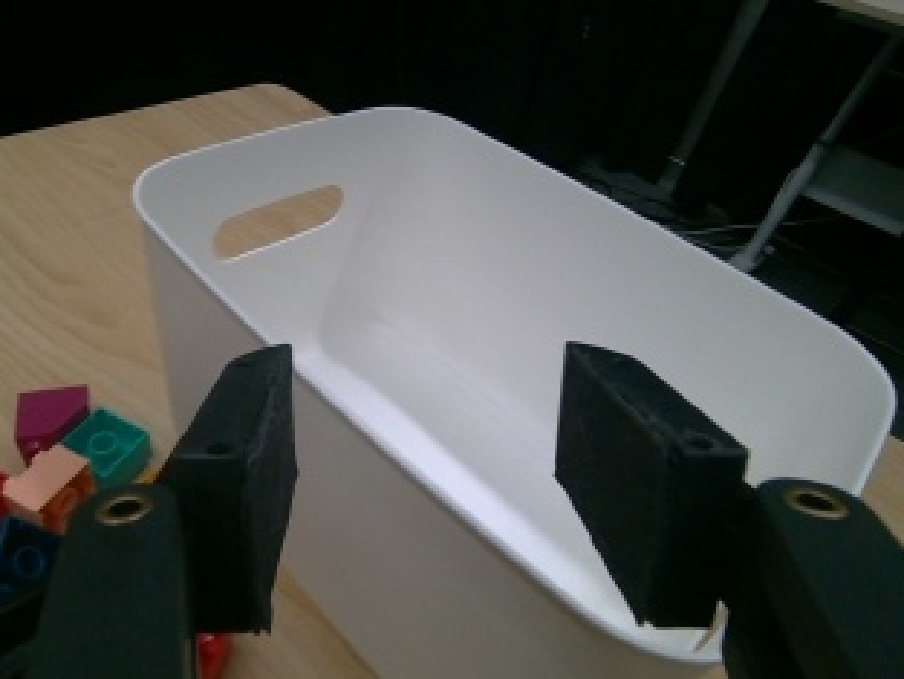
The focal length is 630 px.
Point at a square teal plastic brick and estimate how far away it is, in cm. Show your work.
Location: (105, 440)
Edge pixels: (87, 420), (136, 473)
Apparent size = √((136 - 87)² + (473 - 420)²) = 72 px
Real size ≈ 3.7 cm
Depth = focal length · real size / apparent size = 630 · 3.7 / 72 = 32.4 cm
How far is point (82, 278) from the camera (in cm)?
42.1
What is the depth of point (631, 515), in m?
0.077
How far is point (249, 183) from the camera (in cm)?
29.3
